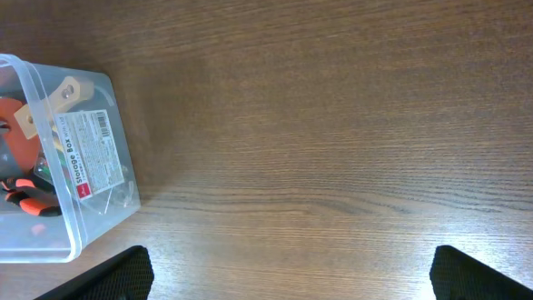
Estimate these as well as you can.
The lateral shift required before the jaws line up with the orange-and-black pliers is 0.35 m to the left.
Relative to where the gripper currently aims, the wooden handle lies 0.20 m to the left and 0.01 m up.
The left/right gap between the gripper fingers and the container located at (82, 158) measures 0.19 m to the left.
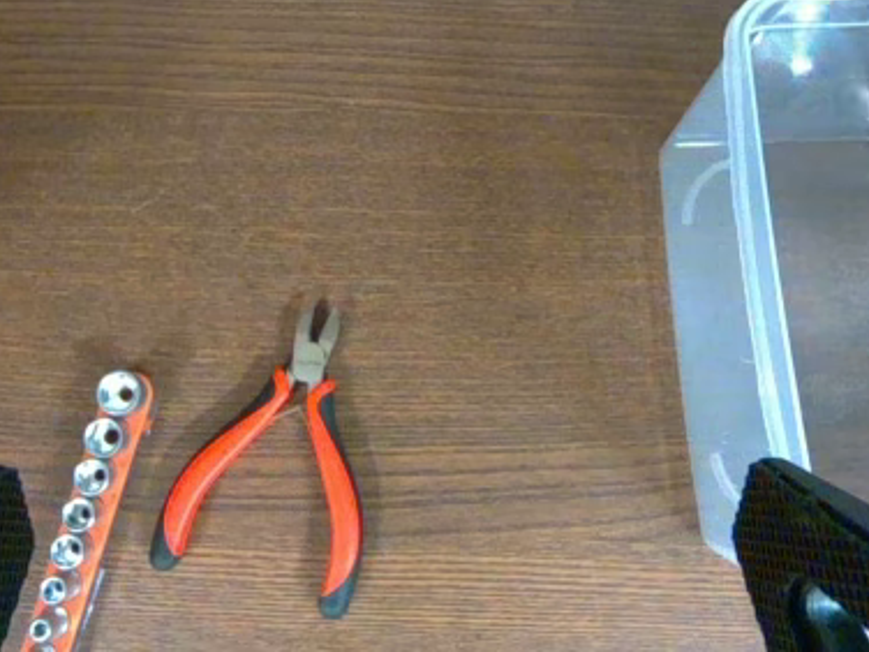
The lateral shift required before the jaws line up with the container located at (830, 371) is 0.17 m to the right.
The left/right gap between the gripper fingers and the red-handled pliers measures 0.03 m to the left.
